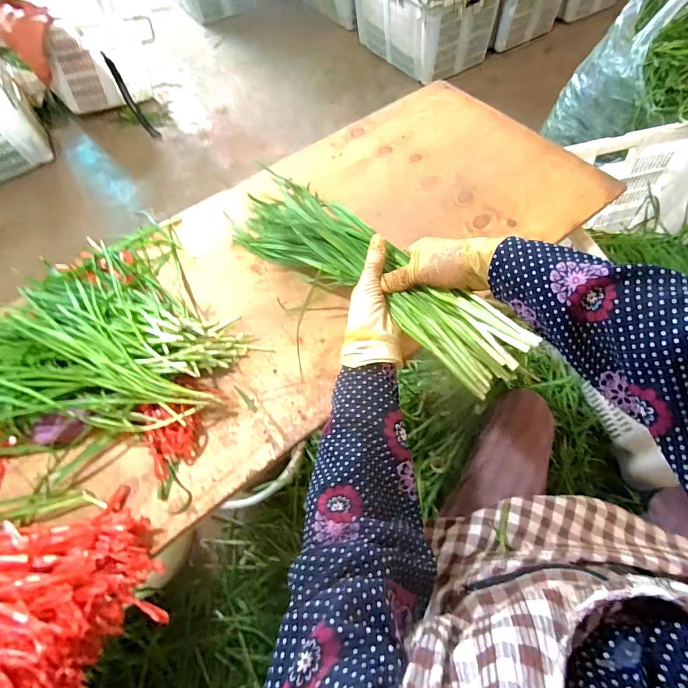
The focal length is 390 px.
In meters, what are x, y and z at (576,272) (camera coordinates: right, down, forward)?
(0.184, -0.056, 0.300)

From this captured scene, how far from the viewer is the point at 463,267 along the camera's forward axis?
0.363m

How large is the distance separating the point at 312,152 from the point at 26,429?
609 millimetres

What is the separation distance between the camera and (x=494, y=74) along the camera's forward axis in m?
2.051

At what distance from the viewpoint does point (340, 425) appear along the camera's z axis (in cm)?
38.1

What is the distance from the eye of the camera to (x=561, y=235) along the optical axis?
0.597 metres

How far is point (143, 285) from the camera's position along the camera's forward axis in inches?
23.38

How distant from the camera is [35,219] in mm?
1710

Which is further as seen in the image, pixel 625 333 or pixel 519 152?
pixel 519 152

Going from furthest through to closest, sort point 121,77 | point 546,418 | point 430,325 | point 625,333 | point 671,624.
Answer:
point 121,77
point 546,418
point 430,325
point 625,333
point 671,624

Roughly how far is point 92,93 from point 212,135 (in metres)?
0.616

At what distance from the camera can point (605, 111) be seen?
1.122m

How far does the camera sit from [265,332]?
56.1 centimetres

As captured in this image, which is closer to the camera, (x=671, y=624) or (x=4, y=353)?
(x=671, y=624)

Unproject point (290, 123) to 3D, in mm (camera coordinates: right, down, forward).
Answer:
(-254, -1055, 1845)

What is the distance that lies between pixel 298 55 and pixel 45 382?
2.396 meters

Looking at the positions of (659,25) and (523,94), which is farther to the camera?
(523,94)

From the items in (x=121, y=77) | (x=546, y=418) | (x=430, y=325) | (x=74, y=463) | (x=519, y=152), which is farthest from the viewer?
(x=121, y=77)

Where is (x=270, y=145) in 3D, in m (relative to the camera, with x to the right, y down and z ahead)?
(-0.328, -0.898, 1.752)

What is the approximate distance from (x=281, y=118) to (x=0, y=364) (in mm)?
1760

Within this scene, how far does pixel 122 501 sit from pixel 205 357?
184 mm

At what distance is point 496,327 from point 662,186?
0.922m

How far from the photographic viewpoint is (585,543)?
48.5 centimetres
